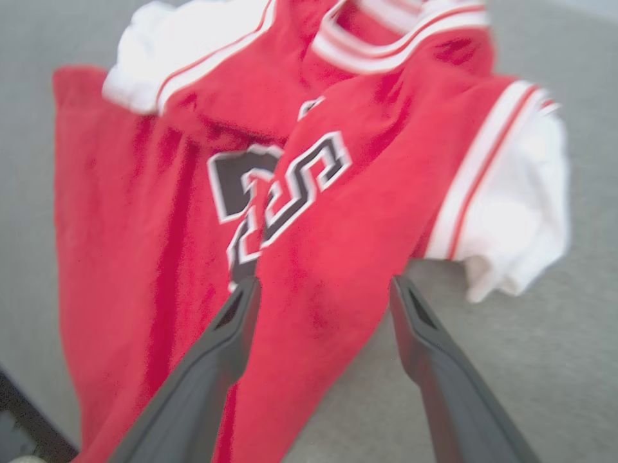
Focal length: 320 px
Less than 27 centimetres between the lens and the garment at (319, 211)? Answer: yes
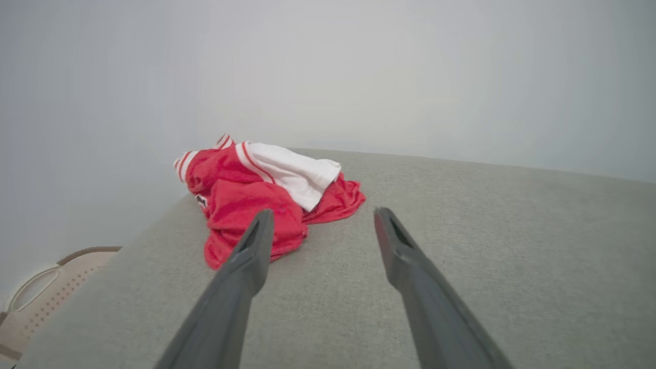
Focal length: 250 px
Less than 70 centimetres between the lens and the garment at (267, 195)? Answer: yes
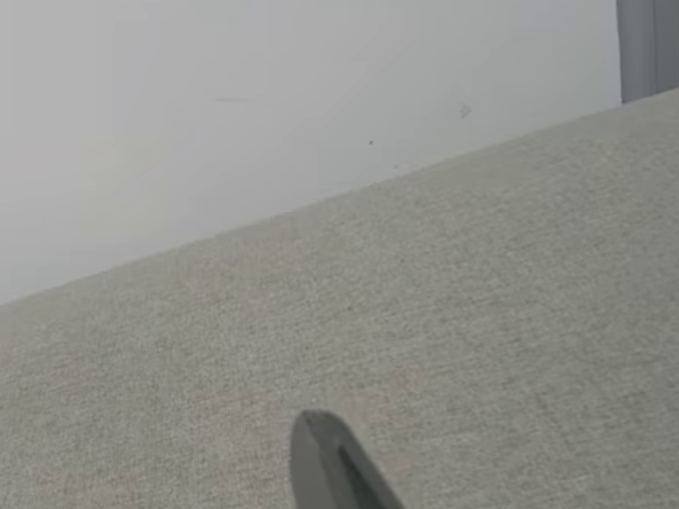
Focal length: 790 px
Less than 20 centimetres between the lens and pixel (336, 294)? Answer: no
